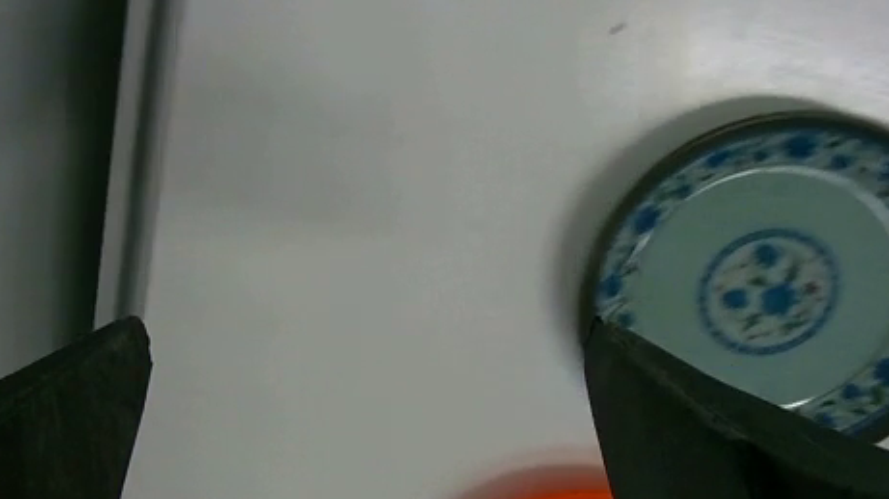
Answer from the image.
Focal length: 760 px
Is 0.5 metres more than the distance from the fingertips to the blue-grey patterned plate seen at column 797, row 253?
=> Yep
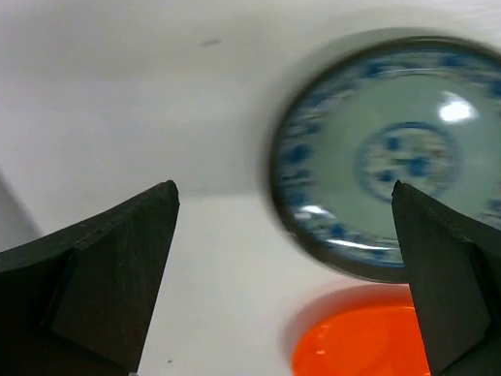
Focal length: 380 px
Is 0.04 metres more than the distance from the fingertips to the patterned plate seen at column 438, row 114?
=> Nope
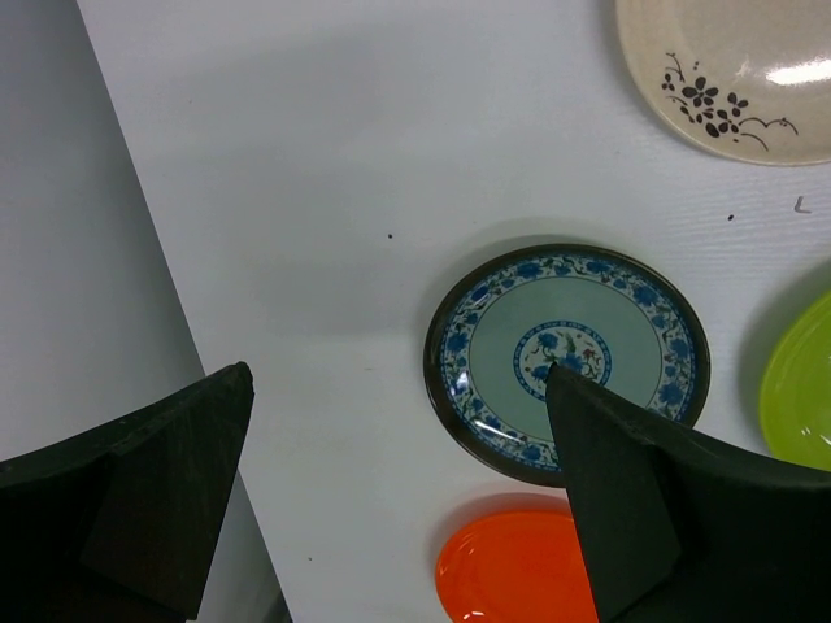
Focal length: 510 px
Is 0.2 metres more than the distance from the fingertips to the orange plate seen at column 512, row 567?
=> Nope
